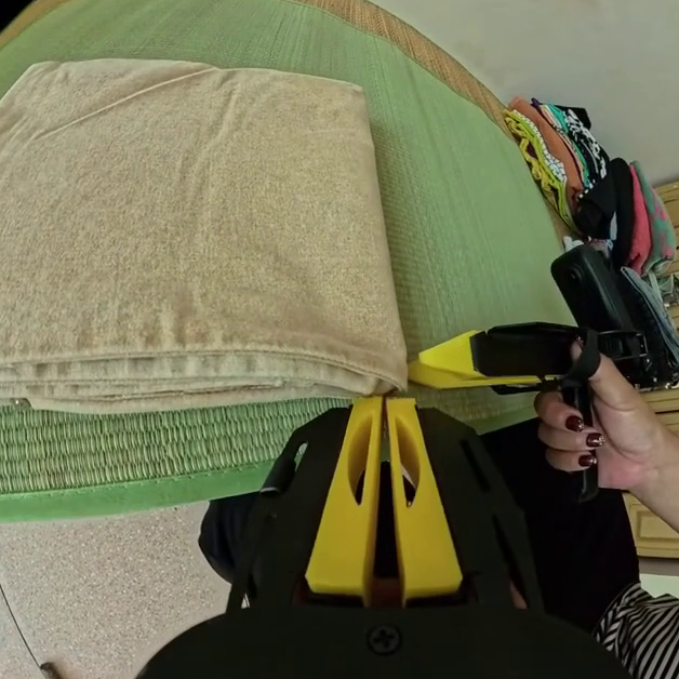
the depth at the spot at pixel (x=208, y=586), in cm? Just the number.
72.0
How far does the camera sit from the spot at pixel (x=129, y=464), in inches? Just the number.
6.3
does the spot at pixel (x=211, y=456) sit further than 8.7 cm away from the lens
yes
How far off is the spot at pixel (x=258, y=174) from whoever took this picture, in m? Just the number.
0.245
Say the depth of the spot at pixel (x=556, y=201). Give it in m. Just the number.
0.862
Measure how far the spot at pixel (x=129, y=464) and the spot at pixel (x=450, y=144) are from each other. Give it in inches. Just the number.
27.9
